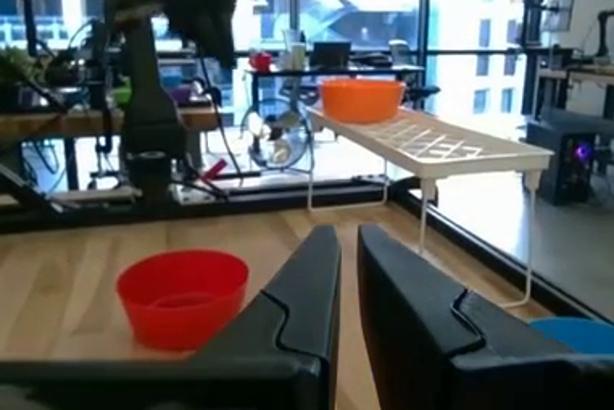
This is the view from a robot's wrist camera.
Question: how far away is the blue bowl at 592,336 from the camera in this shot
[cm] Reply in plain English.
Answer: The distance between the lens and the blue bowl at 592,336 is 39.0 cm.

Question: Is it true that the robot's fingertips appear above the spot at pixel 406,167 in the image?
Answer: No.

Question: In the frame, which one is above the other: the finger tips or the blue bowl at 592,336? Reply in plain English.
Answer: In the frame, the finger tips are above the blue bowl at 592,336.

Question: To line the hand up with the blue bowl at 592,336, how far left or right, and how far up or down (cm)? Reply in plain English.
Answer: To aim the arm at the blue bowl at 592,336, jog it 20.1 cm right and 20.2 cm down.

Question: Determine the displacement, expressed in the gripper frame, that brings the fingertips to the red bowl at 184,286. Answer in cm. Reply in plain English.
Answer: In gripper coordinates, the offset from the fingertips to the red bowl at 184,286 is 13.3 cm left, 23.7 cm down and 34.3 cm forward.

